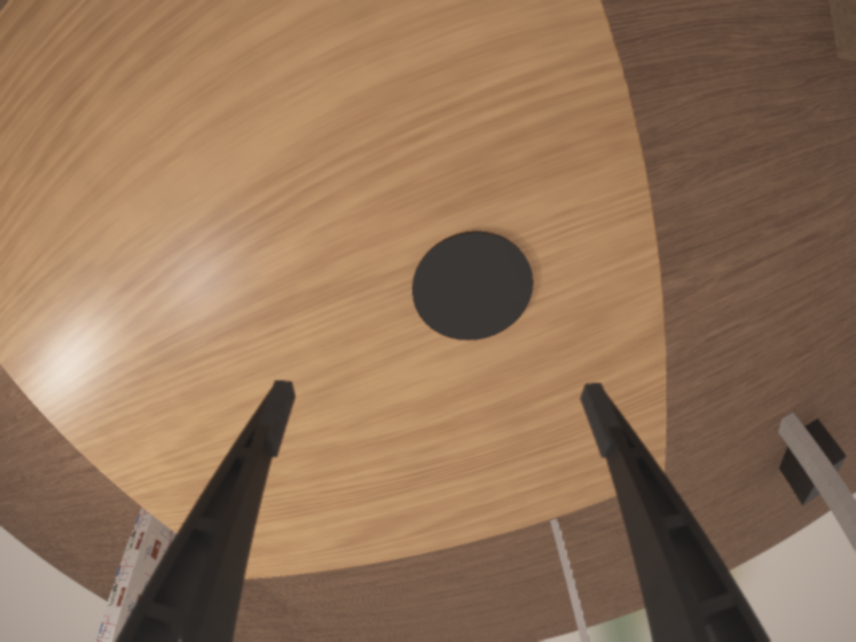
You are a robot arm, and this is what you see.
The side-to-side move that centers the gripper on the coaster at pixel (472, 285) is 0.03 m to the right.
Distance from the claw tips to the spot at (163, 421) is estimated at 0.40 m.
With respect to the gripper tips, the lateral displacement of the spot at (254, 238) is 0.13 m to the left.
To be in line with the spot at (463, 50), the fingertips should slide 0.02 m to the right.
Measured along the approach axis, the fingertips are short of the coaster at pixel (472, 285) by 0.19 m.
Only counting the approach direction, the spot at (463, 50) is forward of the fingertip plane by 0.19 m.
